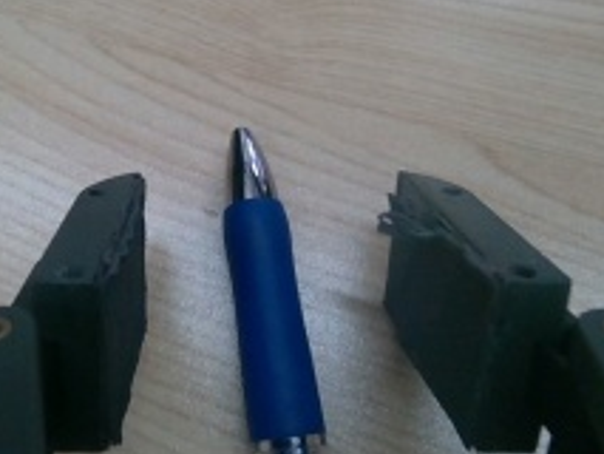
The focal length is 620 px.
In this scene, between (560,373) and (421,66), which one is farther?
(421,66)

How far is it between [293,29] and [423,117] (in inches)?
1.33

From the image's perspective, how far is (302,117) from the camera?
0.125m

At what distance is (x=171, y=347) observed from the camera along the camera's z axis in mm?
107

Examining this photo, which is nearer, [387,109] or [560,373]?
[560,373]

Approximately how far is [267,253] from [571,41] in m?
0.083

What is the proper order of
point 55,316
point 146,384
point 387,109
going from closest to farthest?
point 55,316
point 146,384
point 387,109

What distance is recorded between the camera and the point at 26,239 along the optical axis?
0.111m

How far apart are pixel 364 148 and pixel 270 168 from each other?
19mm

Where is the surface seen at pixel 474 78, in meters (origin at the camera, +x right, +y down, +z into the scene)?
(0.035, -0.031, 0.131)

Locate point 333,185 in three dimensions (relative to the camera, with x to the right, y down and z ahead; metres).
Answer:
(0.006, -0.008, 0.120)

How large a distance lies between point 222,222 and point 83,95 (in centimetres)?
4.1

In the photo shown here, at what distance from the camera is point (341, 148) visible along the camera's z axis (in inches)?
4.85

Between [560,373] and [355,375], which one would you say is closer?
[560,373]

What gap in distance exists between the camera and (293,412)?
0.312 feet

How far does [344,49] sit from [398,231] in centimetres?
5.7

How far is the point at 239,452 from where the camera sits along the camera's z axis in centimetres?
10.2

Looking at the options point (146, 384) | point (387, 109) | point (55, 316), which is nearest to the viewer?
point (55, 316)

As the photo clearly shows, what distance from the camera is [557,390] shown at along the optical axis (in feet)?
0.234

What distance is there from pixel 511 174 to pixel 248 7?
2.56 inches

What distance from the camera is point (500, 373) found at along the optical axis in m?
0.072

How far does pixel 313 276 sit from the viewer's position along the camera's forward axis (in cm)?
11.4

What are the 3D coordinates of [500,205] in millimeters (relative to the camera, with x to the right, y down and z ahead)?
(37, -4, 122)
